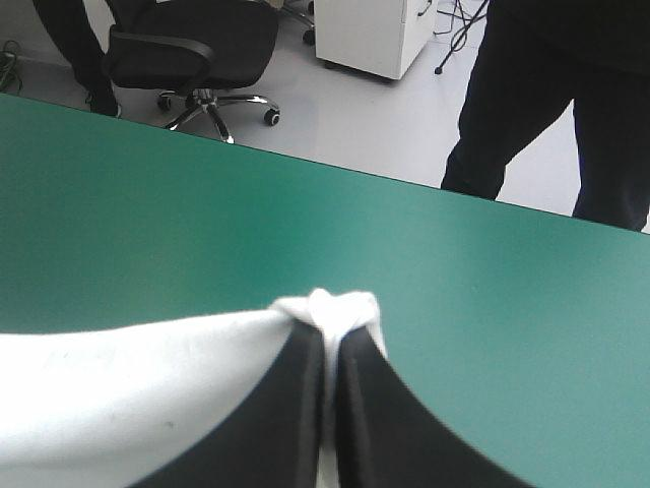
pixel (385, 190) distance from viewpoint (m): 0.677
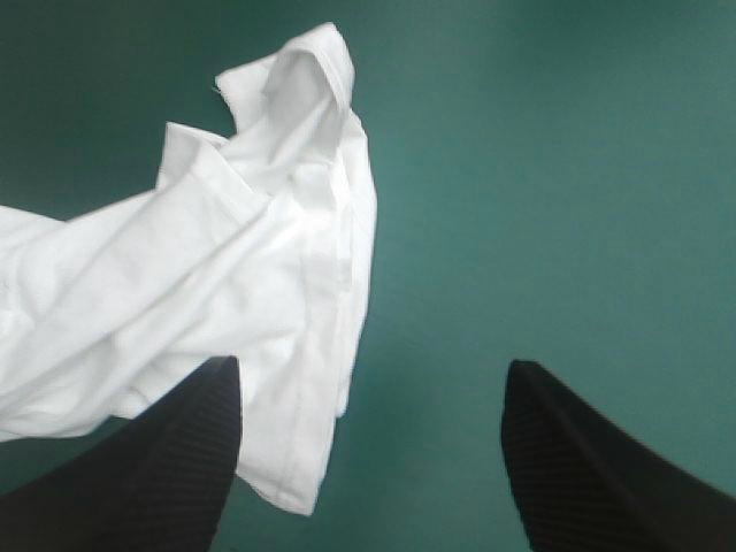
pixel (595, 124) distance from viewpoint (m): 0.394
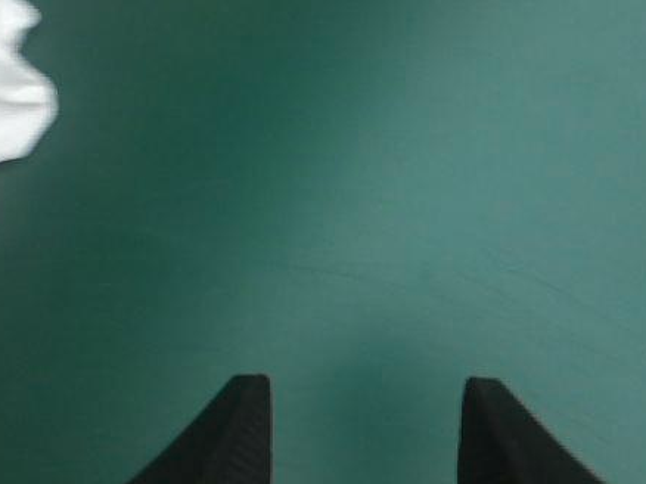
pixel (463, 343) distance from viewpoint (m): 0.332
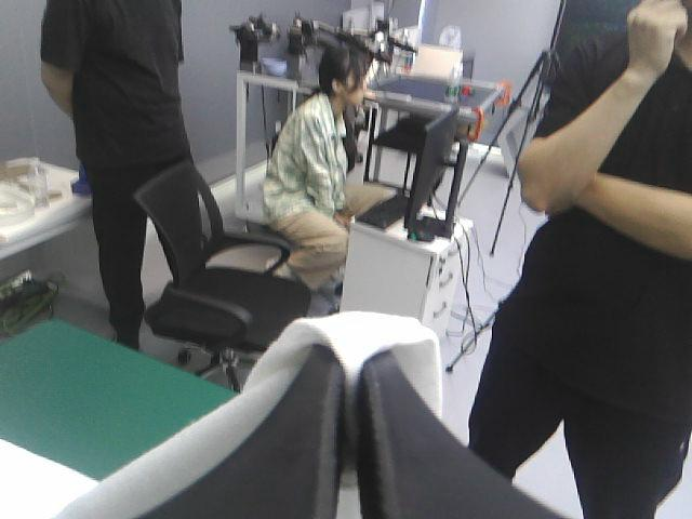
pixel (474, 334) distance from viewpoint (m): 2.537
